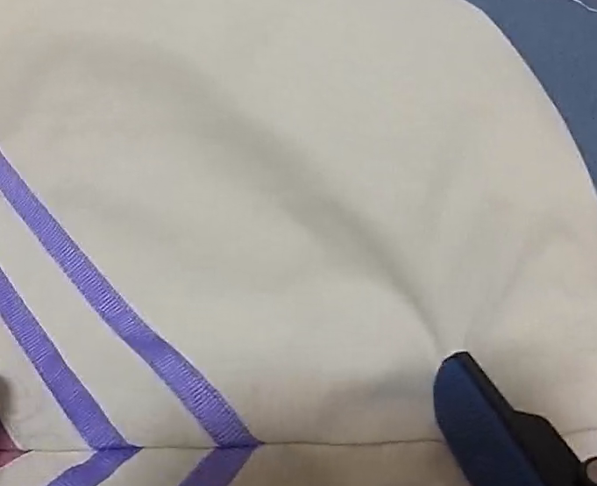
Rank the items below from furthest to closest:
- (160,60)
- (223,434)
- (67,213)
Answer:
(160,60) > (67,213) > (223,434)

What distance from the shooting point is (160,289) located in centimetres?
11.5

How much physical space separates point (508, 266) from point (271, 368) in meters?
0.059

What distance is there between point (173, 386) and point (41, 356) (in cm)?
3.0

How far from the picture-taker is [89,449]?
3.84 inches

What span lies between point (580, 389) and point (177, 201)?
0.104 metres

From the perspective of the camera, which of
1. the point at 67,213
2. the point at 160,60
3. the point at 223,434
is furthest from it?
the point at 160,60

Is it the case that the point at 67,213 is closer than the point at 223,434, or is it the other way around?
the point at 223,434

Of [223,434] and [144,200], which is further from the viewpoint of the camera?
[144,200]

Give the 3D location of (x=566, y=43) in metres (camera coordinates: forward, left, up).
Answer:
(0.272, -0.160, 0.111)

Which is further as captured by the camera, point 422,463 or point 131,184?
point 131,184

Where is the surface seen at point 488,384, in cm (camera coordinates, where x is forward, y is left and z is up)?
(9.7, -3.7, -2.7)

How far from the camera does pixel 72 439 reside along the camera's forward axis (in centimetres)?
9.8

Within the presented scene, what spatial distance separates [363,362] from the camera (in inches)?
4.33

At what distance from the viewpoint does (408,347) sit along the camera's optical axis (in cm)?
11.4

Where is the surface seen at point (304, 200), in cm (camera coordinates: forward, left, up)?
(13.0, -0.2, 1.0)

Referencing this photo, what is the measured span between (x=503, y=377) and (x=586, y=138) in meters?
0.163

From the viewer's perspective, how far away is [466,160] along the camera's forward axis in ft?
0.436

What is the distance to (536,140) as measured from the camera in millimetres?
133

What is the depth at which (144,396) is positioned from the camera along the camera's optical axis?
10.3 centimetres

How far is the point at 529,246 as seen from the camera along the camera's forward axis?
0.119 m

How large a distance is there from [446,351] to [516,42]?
8.46 inches

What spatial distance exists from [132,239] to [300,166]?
0.146ft
